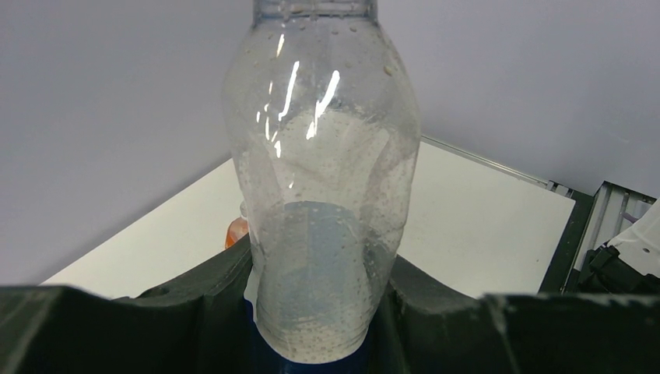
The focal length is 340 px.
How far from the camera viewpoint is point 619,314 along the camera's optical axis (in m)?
0.033

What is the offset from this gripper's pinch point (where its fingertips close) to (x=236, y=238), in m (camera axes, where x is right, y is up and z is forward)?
(-0.123, -0.050, 0.322)

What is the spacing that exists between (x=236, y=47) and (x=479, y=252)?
64.5 centimetres

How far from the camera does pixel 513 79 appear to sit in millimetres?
698

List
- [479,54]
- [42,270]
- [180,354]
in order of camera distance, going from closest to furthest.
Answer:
[180,354] → [42,270] → [479,54]

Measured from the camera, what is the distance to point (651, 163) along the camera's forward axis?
2.064 feet

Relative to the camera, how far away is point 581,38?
23.27 inches

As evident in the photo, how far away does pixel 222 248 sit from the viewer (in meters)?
0.646

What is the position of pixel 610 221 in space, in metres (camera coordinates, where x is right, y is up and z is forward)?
(0.545, -0.059, 0.641)

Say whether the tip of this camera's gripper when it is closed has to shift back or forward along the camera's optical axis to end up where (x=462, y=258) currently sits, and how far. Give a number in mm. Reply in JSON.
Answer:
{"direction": "forward", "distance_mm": 453}

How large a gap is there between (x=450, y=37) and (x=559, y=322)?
825mm

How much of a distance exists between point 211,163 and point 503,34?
27.26 inches

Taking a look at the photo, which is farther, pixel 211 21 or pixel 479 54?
pixel 479 54

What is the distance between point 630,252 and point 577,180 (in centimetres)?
37.3

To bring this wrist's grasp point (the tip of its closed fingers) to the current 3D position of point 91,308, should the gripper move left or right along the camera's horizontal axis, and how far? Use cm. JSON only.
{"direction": "left", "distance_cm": 2.2}

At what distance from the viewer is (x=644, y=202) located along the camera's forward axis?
668 millimetres

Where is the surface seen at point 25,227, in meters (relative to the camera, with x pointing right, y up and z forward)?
(-0.503, -0.061, 0.553)

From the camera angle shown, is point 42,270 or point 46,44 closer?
point 46,44

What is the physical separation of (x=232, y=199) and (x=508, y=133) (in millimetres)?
644

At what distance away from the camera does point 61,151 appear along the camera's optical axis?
547mm

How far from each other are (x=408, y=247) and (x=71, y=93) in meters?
0.620

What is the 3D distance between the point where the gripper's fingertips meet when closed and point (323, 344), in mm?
81

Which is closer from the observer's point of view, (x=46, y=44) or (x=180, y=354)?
(x=180, y=354)

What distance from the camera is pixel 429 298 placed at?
0.069m

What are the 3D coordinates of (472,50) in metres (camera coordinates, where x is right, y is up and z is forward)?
(0.312, 0.303, 0.720)

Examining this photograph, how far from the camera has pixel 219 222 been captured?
691mm

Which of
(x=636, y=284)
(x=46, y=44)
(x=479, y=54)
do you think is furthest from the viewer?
(x=479, y=54)
